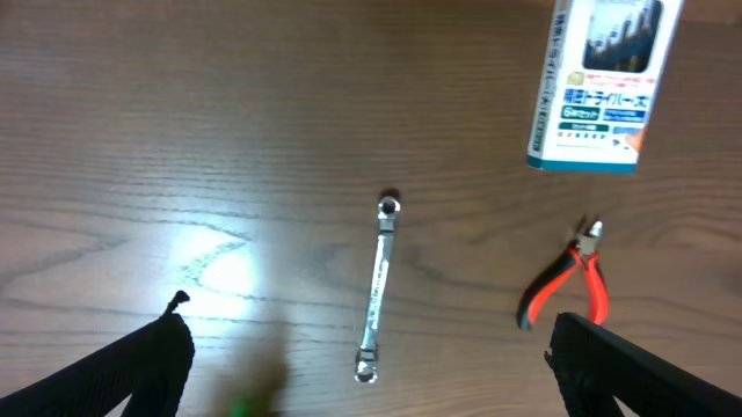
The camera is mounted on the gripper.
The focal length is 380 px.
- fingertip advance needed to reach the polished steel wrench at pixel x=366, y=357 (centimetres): 17
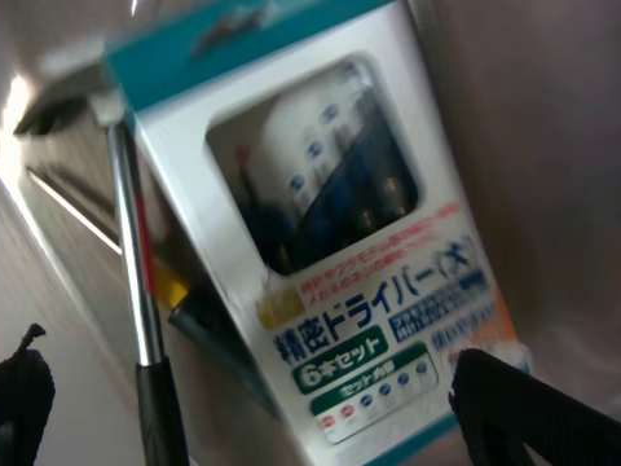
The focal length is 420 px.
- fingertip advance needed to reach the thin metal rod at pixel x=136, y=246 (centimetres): 6
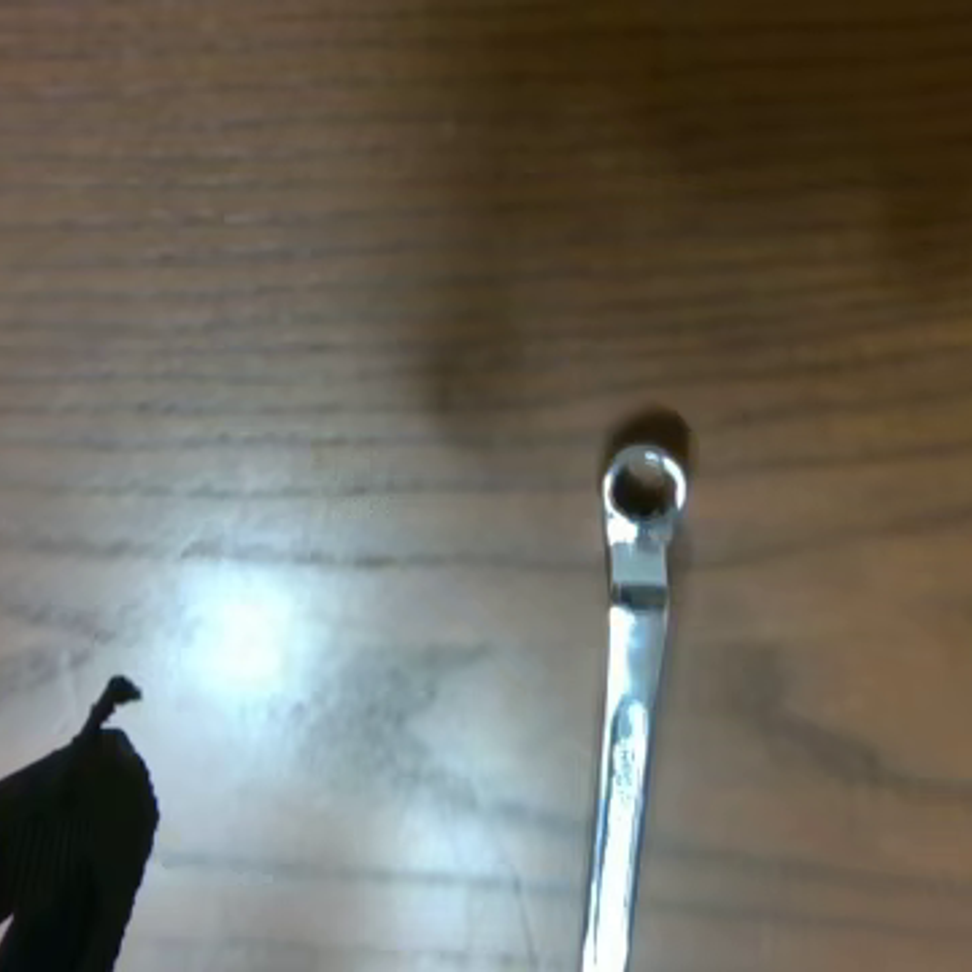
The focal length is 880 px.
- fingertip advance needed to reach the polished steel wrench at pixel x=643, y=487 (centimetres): 8
